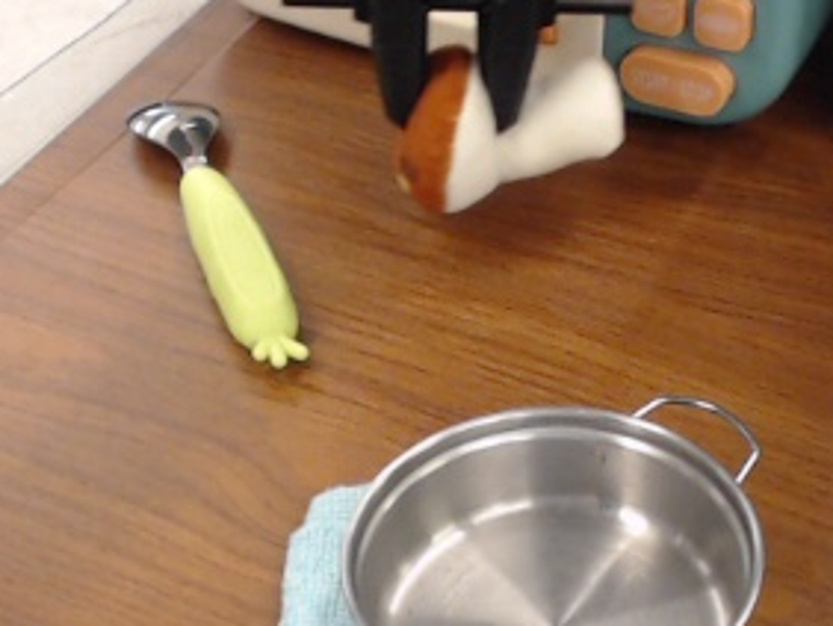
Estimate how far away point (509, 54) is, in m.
0.52
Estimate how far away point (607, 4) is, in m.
0.51
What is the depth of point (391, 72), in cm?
51.8
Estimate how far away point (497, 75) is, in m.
0.52
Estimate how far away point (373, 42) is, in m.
0.51
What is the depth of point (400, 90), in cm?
52.3
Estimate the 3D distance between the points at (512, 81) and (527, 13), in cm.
2.4
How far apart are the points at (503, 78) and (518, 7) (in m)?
0.02
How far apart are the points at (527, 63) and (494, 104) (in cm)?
1.8
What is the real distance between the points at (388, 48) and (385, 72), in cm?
0.8
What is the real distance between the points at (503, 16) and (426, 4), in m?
0.02
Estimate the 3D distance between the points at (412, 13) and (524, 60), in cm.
3.5
